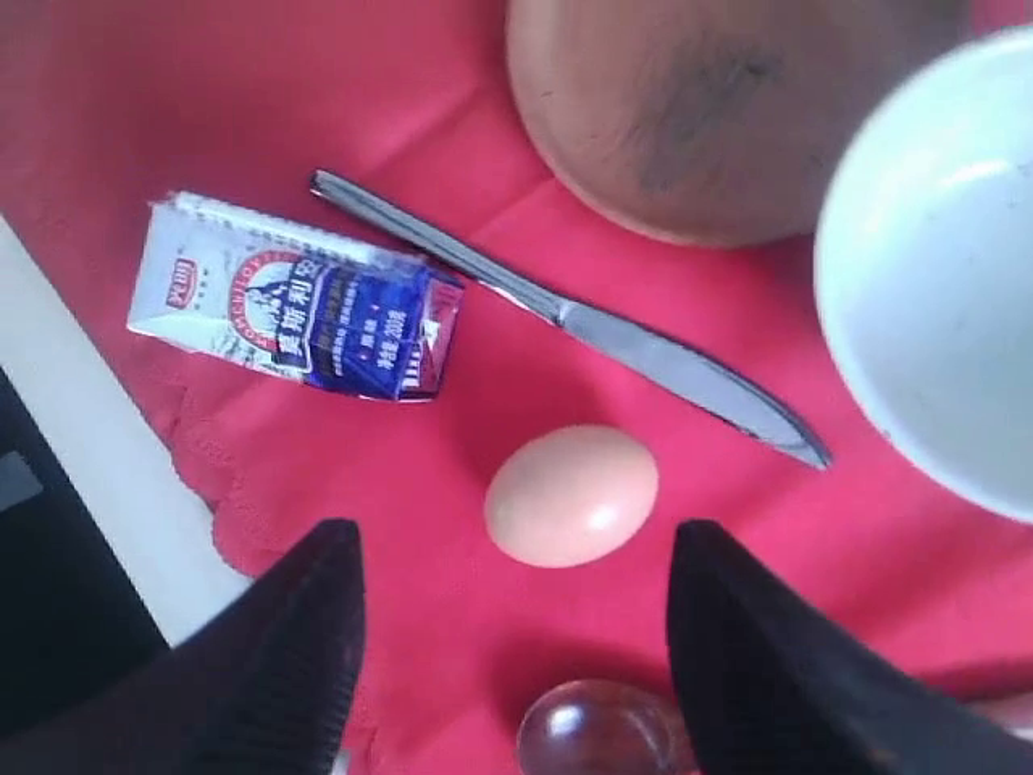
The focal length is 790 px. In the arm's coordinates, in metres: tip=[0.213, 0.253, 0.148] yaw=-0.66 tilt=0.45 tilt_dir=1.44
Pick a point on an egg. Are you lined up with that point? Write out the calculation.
Egg: pixel (575, 491)
Where the gripper would land: (607, 478)
Error right in the image ≈ -0.010 m
Error up in the image ≈ -0.004 m
Image right, in the arm's axes = (cos(yaw), sin(yaw)) = (cos(-0.66), sin(-0.66)) = (0.790, -0.613)
Image up, in the arm's axes = (-sin(yaw), cos(yaw)) = (0.613, 0.790)
Move = error right * image right + error up * image up = -0.010 * (0.790, -0.613) + (-0.004) * (0.613, 0.790) = (-0.010, 0.003) m
Goal = tip + move = (0.213, 0.253) + (-0.010, 0.003) = (0.203, 0.256) m
Distance to move = sqrt((-0.010)^2 + 0.003^2) = 0.010 m
Lined up (within 0.02 m)? 0.010 < 0.02, so yes
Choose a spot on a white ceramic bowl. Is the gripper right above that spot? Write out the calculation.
White ceramic bowl: pixel (924, 275)
Where the gripper would land: (607, 478)
Error right in the image ≈ 0.096 m
Error up in the image ≈ 0.066 m
Image right, in the arm's axes = (cos(yaw), sin(yaw)) = (cos(-0.66), sin(-0.66)) = (0.790, -0.613)
Image up, in the arm's axes = (-sin(yaw), cos(yaw)) = (0.613, 0.790)
Move = error right * image right + error up * image up = 0.096 * (0.790, -0.613) + 0.066 * (0.613, 0.790) = (0.116, -0.007) m
Goal = tip + move = (0.213, 0.253) + (0.116, -0.007) = (0.329, 0.246) m
Distance to move = sqrt(0.116^2 + (-0.007)^2) = 0.116 m
Lined up (within 0.02 m)? 0.116 >= 0.02, so no
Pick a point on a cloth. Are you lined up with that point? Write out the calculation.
Cloth: pixel (134, 100)
Where the gripper would land: (607, 478)
Error right in the image ≈ -0.200 m
Error up in the image ≈ 0.141 m
Image right, in the arm's axes = (cos(yaw), sin(yaw)) = (cos(-0.66), sin(-0.66)) = (0.790, -0.613)
Image up, in the arm's axes = (-sin(yaw), cos(yaw)) = (0.613, 0.790)
Move = error right * image right + error up * image up = -0.200 * (0.790, -0.613) + 0.141 * (0.613, 0.790) = (-0.072, 0.234) m
Goal = tip + move = (0.213, 0.253) + (-0.072, 0.234) = (0.141, 0.487) m
Distance to move = sqrt((-0.072)^2 + 0.234^2) = 0.245 m
Lined up (within 0.02 m)? 0.245 >= 0.02, so no
